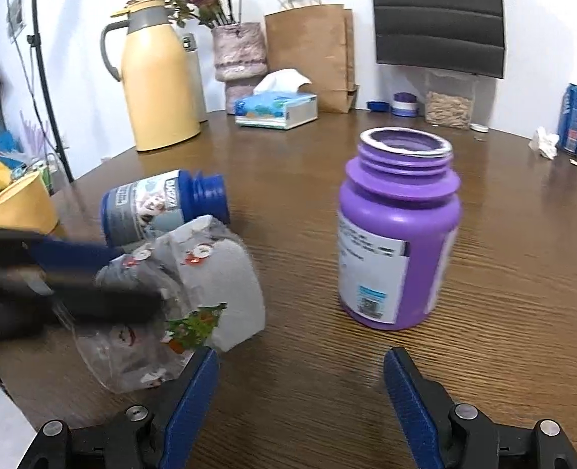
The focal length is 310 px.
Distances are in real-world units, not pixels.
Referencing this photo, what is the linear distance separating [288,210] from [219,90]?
0.68 meters

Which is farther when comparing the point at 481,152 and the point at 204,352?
the point at 481,152

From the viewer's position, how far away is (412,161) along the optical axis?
0.12 metres

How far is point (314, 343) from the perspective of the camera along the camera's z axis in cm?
15.9

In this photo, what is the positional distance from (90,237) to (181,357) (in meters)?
0.25

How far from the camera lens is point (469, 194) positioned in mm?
293

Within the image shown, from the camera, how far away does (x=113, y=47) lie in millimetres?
886

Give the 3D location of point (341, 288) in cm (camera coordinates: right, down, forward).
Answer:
(3.0, 3.0, 17.1)

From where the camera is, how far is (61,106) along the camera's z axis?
1.20m

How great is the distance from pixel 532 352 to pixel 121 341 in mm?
213

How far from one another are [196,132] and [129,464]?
615 mm

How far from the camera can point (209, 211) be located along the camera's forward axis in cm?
23.4

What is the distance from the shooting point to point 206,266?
0.420ft

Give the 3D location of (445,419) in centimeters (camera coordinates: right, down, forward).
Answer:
(4.2, 4.8, 6.4)

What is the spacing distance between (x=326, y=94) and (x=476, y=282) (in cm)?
57.6

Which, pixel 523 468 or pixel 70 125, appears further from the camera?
pixel 70 125

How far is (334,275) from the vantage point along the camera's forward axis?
0.20 m

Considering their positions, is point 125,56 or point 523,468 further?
point 125,56

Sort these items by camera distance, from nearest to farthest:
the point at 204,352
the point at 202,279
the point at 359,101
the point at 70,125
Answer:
the point at 204,352, the point at 202,279, the point at 359,101, the point at 70,125

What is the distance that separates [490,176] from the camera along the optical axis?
1.097 ft

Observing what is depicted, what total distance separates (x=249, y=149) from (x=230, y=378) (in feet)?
1.24

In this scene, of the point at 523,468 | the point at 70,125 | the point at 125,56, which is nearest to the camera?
the point at 523,468

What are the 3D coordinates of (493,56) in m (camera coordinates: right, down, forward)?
(0.348, -0.327, 0.391)
